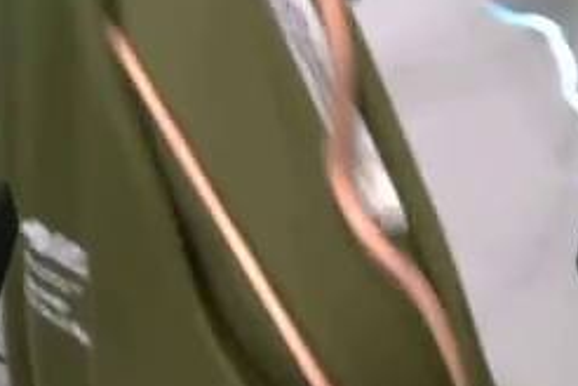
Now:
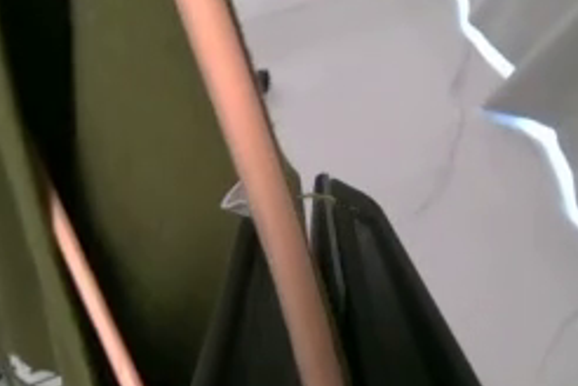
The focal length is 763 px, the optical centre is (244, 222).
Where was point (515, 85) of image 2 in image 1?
out of view
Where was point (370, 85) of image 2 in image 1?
[472, 151]
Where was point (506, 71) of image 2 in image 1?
out of view
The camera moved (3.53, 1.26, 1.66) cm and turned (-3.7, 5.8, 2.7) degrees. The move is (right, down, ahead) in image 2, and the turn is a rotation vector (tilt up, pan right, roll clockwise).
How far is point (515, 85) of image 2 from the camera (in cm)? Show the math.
In image 1: out of view, so can't triangulate
Depth: about 136.0 cm
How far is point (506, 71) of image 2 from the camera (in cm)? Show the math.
In image 1: out of view, so can't triangulate
Depth: about 143.4 cm
